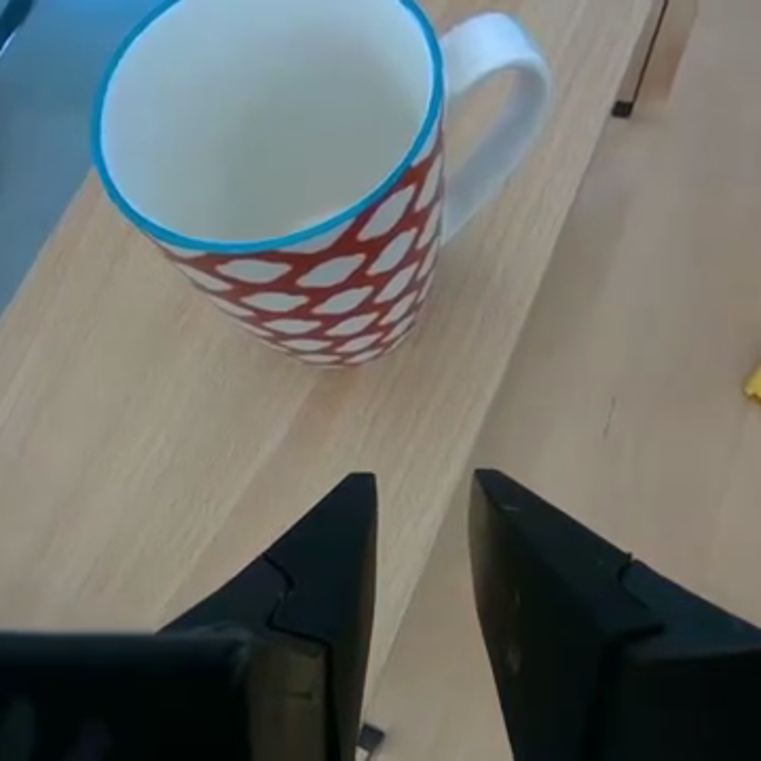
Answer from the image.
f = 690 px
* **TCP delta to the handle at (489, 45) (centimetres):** right by 2.1, up by 7.7 and forward by 8.9
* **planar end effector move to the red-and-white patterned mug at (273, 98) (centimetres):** left by 3.4 and up by 6.6
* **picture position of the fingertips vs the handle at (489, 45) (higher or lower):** lower
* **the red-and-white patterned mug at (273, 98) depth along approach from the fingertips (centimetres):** 9.8
